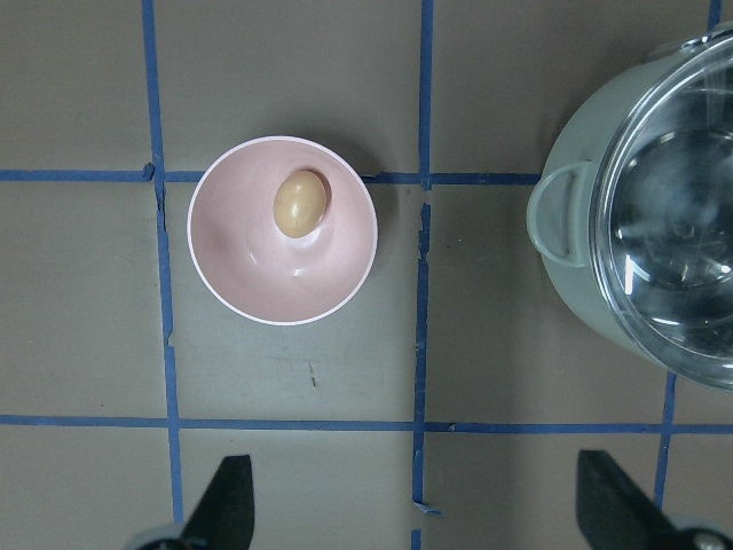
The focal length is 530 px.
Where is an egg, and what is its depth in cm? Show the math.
Pixel: (299, 209)
Edges: (300, 171), (300, 236)
Span in the image = 236 - 171 = 65 px
Actual span ≈ 5.5 cm
Distance = focal length · actual span / span in the image = 530 · 5.5 / 65 = 44.8 cm
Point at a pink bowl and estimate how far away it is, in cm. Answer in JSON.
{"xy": [273, 277], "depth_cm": 47.4}
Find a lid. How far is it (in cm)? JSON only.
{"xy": [662, 199], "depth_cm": 43.4}
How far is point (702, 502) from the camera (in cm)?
52.4
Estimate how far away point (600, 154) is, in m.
0.34
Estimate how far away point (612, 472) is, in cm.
13.0
